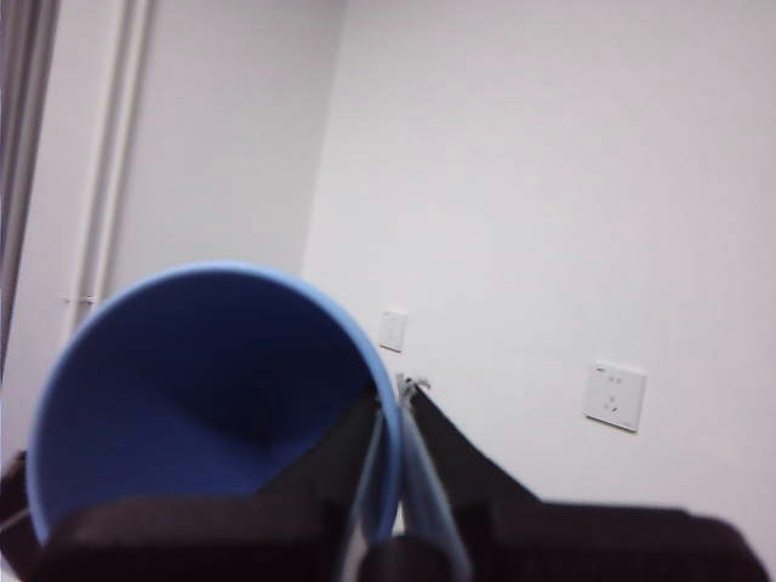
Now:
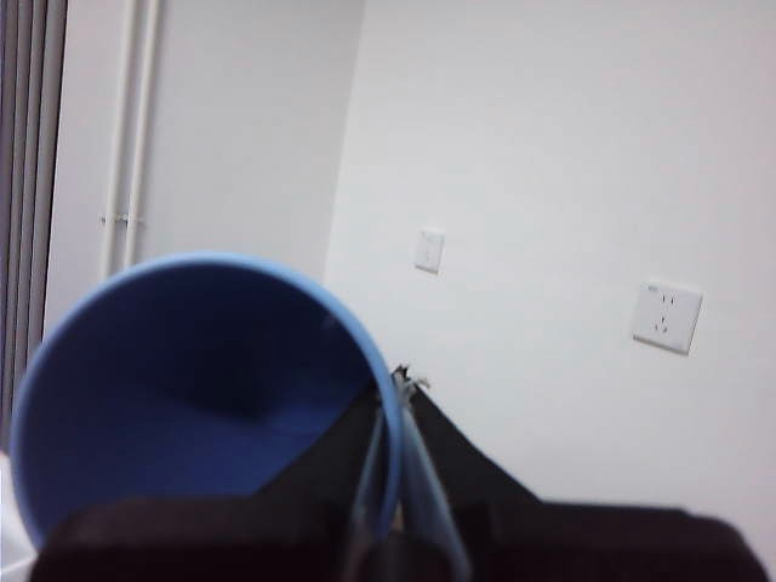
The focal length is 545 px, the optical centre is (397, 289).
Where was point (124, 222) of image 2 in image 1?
[88, 303]
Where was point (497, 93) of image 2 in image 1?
[454, 187]
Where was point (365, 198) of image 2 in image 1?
[330, 279]
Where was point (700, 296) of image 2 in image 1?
[643, 377]
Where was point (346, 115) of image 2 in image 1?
[313, 201]
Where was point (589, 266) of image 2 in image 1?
[542, 347]
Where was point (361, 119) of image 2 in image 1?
[328, 205]
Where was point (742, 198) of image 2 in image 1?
[674, 287]
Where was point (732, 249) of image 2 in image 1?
[669, 333]
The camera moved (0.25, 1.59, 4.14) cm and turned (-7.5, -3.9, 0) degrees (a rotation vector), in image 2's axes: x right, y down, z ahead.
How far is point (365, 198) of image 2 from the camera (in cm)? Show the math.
Match in image 1: (330, 279)
Lens distortion: small
Corrected for the turn = (330, 279) rotated by (7.5, 3.9, 0) degrees = (367, 207)
Shift in y = 207 - 198 = 9 px, too small to triangulate
Estimated depth ~ 128.7 cm
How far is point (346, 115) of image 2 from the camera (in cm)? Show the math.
Match in image 1: (313, 201)
Lens distortion: small
Corrected for the turn = (313, 201) rotated by (7.5, 3.9, 0) degrees = (349, 127)
Shift in y = 127 - 115 = 12 px
Pixels from centre = 127 - 289 = -162 px
Depth = (focal length * move down - pixels from centre * move ahead) / shift = (545 * 1.59 - (-162) * 4.14) / 12 = (866.55 - (-670.68)) / 12 = 1537.23 / 12 = 128.1 cm
